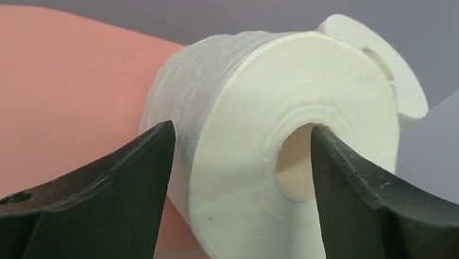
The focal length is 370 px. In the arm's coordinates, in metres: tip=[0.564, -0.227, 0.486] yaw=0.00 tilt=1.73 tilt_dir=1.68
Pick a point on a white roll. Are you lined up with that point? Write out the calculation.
White roll: at (243, 96)
Spot straight below the gripper: (241, 133)
Gap right in the picture ≈ -0.009 m
Gap up in the picture ≈ 0.001 m
Picture right, in the arm's axes = (cos(yaw), sin(yaw)) = (cos(0.00), sin(0.00)) = (1.000, 0.000)
Picture up, in the arm's axes = (-sin(yaw), cos(yaw)) = (0.000, 1.000)
Move = gap right × picture right + gap up × picture up = -0.009 × (1.000, 0.000) + 0.001 × (0.000, 1.000) = (-0.009, 0.001) m
New position = tip + move = (0.564, -0.227) + (-0.009, 0.001) = (0.555, -0.226) m
Distance to move = √((-0.009)² + 0.001²) = 0.009 m
Lined up (within 0.02 m)? 0.009 < 0.02, so yes
